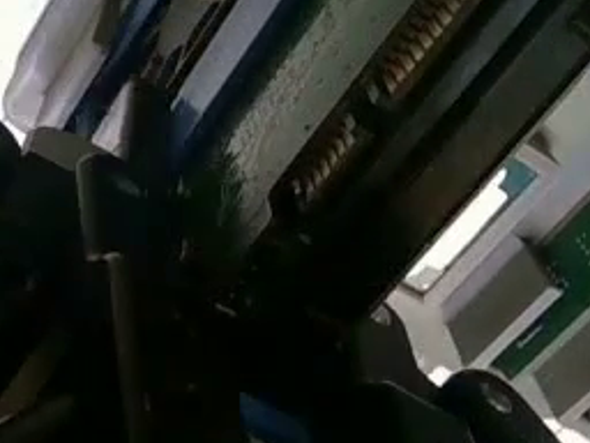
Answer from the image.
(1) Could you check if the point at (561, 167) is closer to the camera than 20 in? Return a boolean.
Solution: True
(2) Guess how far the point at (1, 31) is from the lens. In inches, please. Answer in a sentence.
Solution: It's roughly 9.3 in from the lens.
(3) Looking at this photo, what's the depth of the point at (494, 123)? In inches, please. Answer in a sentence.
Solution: I'd say 4.1 in.
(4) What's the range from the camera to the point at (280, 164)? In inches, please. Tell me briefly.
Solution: 4.6 in or so.
